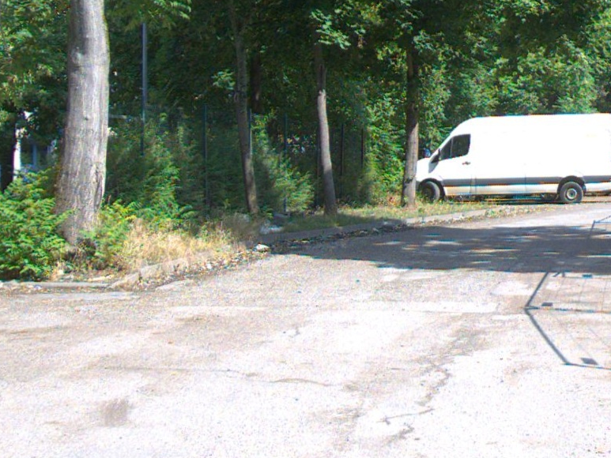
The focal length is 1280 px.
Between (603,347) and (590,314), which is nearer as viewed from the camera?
(603,347)

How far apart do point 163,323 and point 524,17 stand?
18924mm

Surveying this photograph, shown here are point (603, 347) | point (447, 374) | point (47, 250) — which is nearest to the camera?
point (447, 374)

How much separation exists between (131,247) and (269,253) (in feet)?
10.0

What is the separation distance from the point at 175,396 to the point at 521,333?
3.64 metres

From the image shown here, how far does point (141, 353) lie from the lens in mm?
10284

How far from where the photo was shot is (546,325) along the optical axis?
11.4 meters

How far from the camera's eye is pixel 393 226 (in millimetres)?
24513

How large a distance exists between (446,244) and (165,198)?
443cm

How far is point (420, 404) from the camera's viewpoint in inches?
313

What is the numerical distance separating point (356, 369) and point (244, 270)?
719 cm

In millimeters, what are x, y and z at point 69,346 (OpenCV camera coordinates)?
(-1896, 900, 10747)

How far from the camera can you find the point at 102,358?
32.9 feet

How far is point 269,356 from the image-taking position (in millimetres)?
10029

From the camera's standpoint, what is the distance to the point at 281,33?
2830cm

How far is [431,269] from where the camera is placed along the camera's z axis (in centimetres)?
1620

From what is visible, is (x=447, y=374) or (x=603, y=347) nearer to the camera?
(x=447, y=374)

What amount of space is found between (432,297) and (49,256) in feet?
15.6

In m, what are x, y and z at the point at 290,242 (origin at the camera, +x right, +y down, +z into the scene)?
(-0.23, 0.21, 20.67)

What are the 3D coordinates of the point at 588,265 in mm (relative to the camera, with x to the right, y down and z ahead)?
(3613, 458, 16095)

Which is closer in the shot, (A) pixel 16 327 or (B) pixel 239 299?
(A) pixel 16 327

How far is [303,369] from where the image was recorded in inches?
368

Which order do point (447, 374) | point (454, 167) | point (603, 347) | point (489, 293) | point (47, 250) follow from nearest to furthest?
1. point (447, 374)
2. point (603, 347)
3. point (489, 293)
4. point (47, 250)
5. point (454, 167)
